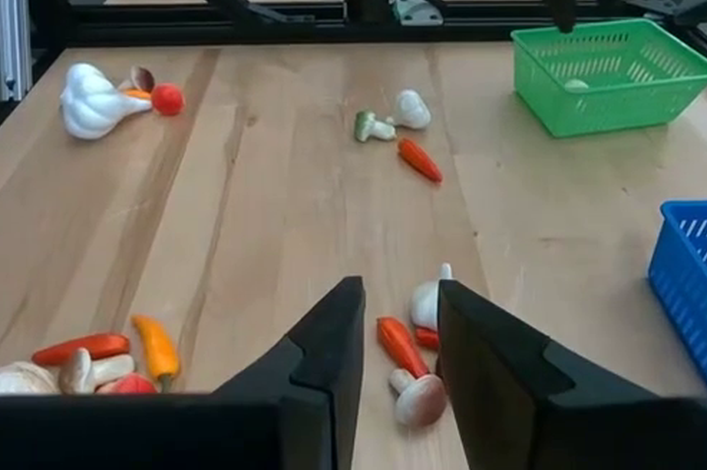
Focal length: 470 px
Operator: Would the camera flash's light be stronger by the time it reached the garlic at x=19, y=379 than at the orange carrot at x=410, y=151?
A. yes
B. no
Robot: A.
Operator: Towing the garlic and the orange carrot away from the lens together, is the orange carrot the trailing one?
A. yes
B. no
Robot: B.
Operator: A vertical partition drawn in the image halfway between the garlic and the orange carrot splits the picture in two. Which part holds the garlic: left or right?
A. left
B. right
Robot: A.
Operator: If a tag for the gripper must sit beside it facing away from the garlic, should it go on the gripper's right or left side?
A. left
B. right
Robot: B.
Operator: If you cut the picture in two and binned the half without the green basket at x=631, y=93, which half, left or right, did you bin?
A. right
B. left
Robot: B.
